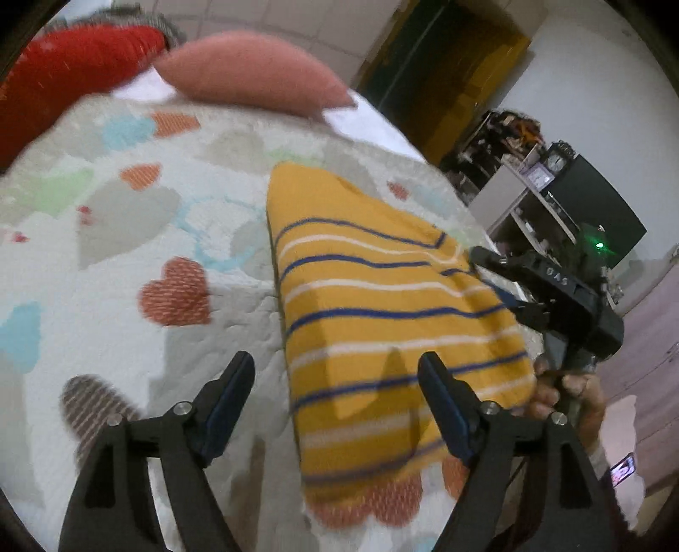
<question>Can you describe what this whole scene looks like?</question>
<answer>This is a bedroom seen from a gripper's camera, with a yellow, blue and white striped piece of clothing or fabric lying on a bed whose cover has a heart pattern. A red pillow and a pink one rest at the far side, and a hand at the right holds a black handheld device. In the background there are a cluttered shelf, a dark screen and a doorway.</answer>
<question>The point at (540, 156) or the point at (242, 93), farther from camera?</question>
<answer>the point at (540, 156)</answer>
<question>camera to the heart-patterned quilted bed @ (127, 255) distance pls</question>
<answer>16.3 cm</answer>
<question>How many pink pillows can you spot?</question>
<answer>There is one pink pillow.</answer>
<question>I want to know how far the point at (139, 140) is from the camera.</question>
<answer>24.1 cm</answer>
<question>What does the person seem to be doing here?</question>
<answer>They seem to be handling or folding a piece of fabric on a bed with handheld grippers.</answer>
